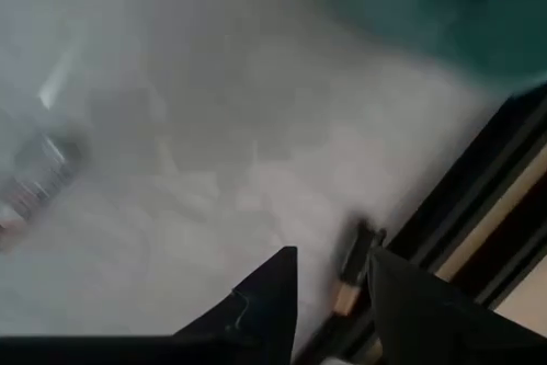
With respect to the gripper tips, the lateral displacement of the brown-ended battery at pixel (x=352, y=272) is 1.7 centimetres right.
